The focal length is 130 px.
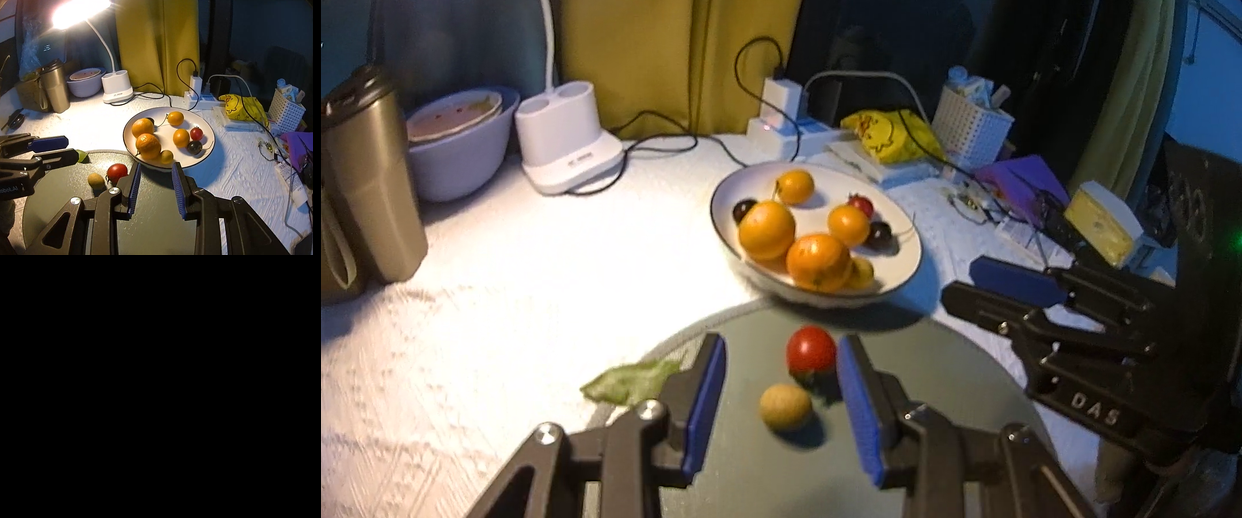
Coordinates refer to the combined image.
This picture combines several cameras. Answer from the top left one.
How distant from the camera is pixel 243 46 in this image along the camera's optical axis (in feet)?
1.06

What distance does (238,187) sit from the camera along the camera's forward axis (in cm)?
17.7

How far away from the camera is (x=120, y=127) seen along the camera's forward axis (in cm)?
30.2

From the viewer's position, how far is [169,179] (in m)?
0.20

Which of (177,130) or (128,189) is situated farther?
(177,130)

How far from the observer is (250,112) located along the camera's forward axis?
0.27 metres

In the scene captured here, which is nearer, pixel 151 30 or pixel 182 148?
pixel 182 148

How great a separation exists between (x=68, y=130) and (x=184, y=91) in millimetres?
361

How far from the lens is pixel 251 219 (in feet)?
0.15

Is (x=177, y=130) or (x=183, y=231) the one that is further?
(x=177, y=130)

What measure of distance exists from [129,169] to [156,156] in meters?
0.05

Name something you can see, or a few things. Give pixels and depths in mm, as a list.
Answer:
- biggest orange (147, 145): 199 mm
- white plate (209, 132): 253 mm

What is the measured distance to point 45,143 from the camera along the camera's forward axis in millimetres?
122

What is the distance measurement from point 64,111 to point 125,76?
23.3 cm

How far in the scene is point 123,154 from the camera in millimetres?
238

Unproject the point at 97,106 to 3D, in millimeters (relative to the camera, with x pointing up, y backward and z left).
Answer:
(66, -376, 182)

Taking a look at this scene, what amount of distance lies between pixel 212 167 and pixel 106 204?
202 mm

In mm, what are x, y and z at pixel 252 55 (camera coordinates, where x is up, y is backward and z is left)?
(267, -335, -354)
